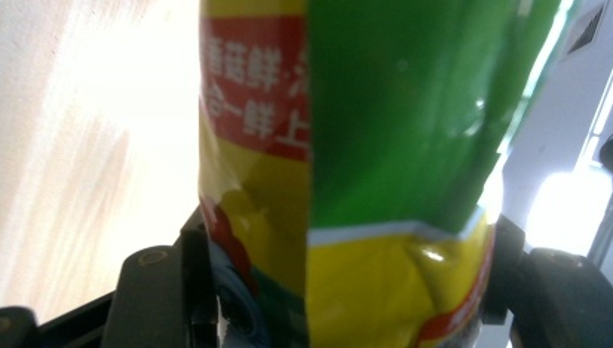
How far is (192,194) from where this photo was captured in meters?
0.351

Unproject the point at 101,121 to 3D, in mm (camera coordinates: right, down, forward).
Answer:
(-124, -32, 193)

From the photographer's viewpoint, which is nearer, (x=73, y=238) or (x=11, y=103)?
(x=11, y=103)

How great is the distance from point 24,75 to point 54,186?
0.062 meters

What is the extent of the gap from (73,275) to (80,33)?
151 millimetres

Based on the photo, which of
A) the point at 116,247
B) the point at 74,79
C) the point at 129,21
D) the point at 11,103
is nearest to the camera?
the point at 11,103

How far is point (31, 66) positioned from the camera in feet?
0.470

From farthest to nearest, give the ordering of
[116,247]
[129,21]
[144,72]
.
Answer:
1. [116,247]
2. [144,72]
3. [129,21]

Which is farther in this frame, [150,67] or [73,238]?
[150,67]

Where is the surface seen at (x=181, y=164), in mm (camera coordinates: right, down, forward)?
(-120, -9, 309)

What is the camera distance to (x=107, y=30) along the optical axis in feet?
0.581

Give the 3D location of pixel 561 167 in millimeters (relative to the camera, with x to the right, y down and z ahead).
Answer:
(1711, -45, 2152)

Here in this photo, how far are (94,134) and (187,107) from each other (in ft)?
0.344

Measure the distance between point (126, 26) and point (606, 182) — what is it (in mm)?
2478

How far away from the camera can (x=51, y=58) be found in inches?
5.94

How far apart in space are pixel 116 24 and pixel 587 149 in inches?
106.02

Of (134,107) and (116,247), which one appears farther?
(116,247)

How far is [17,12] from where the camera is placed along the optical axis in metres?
0.132

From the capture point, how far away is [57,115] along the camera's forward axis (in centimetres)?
16.3

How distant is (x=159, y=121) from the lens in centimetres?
25.2

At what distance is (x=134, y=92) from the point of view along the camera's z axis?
213mm

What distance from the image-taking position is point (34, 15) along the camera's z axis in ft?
0.453

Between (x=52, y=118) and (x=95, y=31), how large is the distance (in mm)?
51
